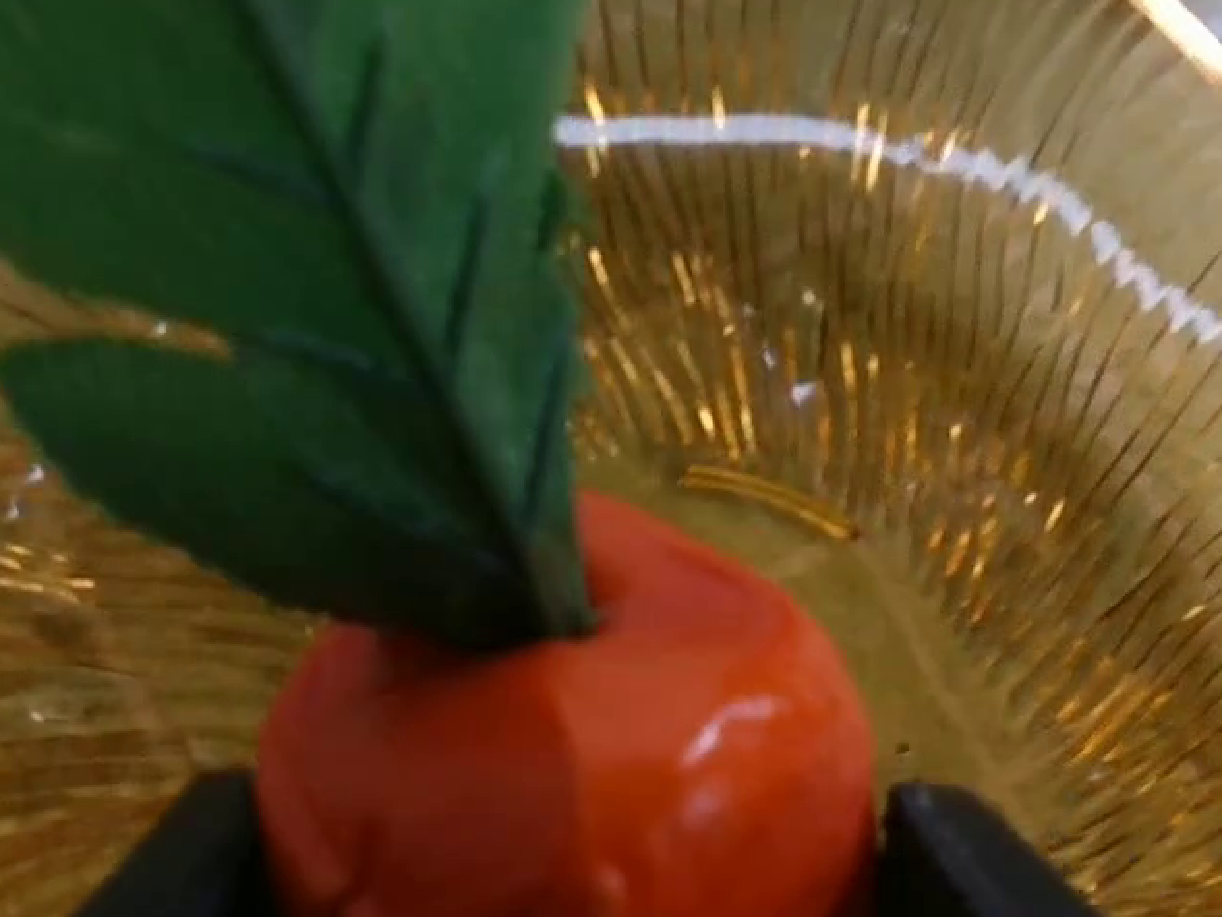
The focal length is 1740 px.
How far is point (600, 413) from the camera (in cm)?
23.8
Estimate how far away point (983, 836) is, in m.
0.106
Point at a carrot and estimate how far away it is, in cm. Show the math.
Position in the image: (567, 811)
Edge pixels: (264, 832), (873, 816)
Size in the image = √((873 − 264)² + (832 − 816)²) = 609 px
Actual size ≈ 3.7 cm
Depth = focal length × actual size ÷ size in the image = 1740 × 3.7 ÷ 609 = 10.6 cm
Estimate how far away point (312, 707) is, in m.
0.108
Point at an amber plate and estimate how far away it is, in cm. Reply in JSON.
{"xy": [1056, 372], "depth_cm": 25.0}
